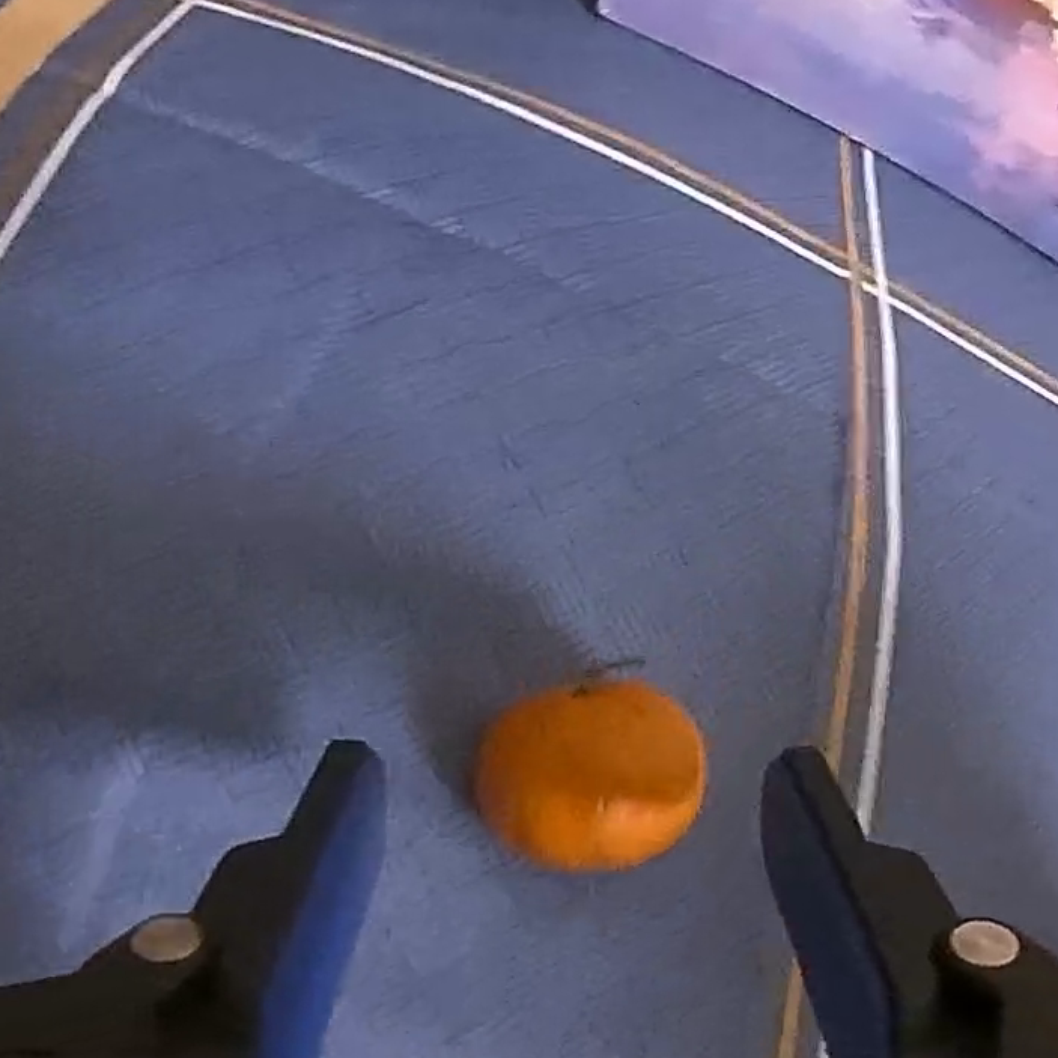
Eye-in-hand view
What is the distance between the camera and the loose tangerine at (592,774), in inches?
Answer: 5.1 inches
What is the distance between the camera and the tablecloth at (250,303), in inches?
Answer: 6.6 inches
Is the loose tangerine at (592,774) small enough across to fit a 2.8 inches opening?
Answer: yep
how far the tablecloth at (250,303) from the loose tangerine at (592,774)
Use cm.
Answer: 10.9 centimetres
